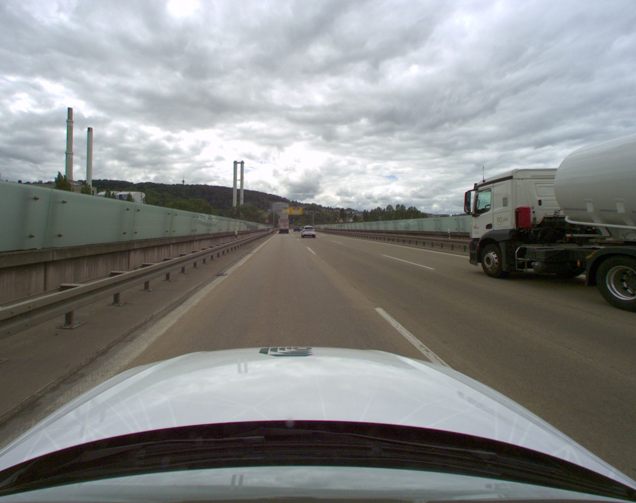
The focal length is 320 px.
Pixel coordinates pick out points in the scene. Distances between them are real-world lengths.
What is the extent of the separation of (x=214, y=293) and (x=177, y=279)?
202 centimetres

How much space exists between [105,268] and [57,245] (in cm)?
165

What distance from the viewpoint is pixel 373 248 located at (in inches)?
907

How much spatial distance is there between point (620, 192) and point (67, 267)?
10477 millimetres

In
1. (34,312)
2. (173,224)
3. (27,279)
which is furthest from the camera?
(173,224)

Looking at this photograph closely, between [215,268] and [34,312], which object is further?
[215,268]

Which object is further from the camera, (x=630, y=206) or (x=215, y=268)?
(x=215, y=268)

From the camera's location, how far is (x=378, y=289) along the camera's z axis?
813 centimetres

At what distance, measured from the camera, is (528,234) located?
973 cm

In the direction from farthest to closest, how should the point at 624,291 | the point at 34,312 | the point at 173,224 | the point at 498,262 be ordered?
the point at 173,224
the point at 498,262
the point at 624,291
the point at 34,312

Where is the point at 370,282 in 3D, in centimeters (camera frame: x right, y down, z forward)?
(135, 81, 903)

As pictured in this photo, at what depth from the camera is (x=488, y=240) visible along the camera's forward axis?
34.9ft

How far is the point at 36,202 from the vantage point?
4834mm

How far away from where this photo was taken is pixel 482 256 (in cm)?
1077

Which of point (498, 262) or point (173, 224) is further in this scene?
point (173, 224)

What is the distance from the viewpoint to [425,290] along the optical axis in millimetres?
8067

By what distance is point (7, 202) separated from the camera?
4086mm

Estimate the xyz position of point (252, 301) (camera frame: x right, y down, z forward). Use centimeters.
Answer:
(-140, 103, 668)

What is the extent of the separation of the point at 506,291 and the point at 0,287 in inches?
381

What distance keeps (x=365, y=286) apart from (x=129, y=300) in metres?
5.42

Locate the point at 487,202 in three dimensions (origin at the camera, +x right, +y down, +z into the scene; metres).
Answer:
(5.07, -1.51, 10.40)

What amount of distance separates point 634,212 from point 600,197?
2.07 feet

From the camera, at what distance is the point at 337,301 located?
672 centimetres
